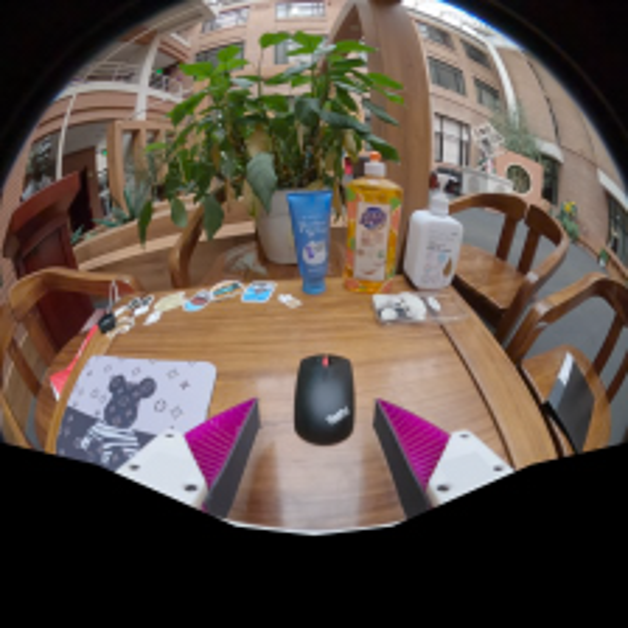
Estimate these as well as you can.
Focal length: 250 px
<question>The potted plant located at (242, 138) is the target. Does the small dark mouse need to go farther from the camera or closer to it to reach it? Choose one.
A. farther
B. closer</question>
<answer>A</answer>
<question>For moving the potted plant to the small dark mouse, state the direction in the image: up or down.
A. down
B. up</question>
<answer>A</answer>
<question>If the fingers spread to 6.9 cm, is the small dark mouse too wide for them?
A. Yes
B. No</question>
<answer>B</answer>
